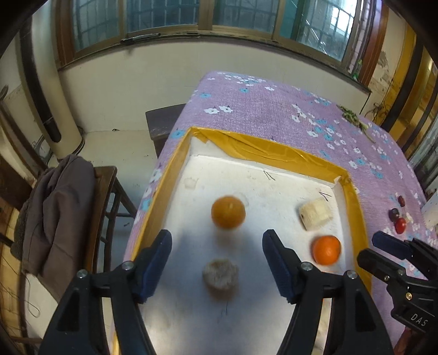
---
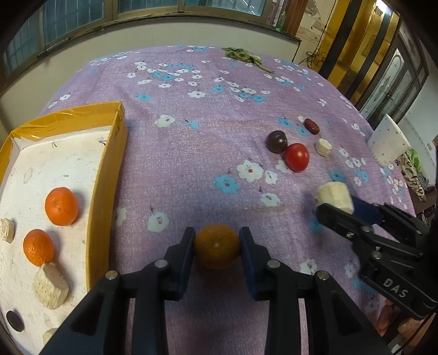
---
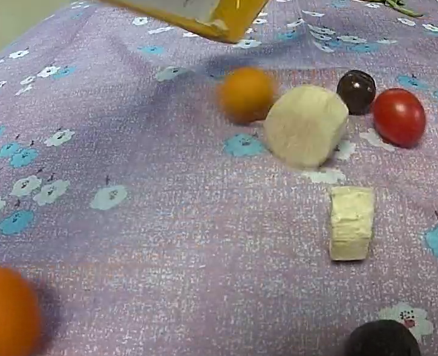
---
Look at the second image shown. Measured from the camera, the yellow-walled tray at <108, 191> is 11.5 cm away.
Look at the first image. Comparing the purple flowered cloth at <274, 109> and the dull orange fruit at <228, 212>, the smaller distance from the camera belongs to the dull orange fruit.
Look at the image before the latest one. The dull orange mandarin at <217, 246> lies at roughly 9.8 cm from the camera.
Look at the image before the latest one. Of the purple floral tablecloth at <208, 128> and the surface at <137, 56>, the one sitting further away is the surface at <137, 56>.
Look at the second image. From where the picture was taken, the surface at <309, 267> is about 12.8 cm away.
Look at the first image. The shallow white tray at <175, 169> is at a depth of 16.4 cm.
